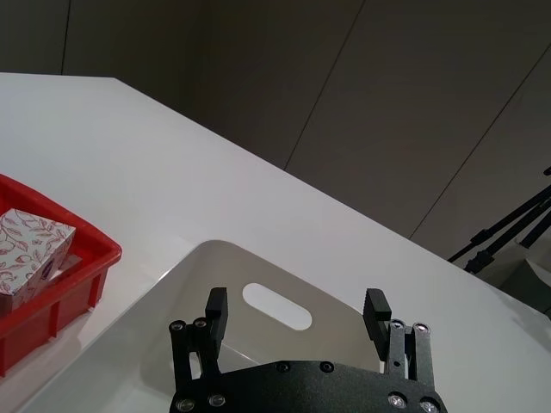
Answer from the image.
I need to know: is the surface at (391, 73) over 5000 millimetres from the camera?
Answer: no
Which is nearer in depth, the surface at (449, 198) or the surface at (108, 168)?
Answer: surface at (108, 168)
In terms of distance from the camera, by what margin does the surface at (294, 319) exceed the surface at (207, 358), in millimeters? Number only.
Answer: 319
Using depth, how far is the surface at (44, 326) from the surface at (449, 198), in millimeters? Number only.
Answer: 2222
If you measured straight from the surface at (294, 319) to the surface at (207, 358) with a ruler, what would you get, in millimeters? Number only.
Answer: 336
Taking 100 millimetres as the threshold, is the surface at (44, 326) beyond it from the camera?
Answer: yes
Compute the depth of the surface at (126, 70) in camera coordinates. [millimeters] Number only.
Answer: 1888
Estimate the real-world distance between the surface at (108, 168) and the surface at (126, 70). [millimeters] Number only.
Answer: 1560
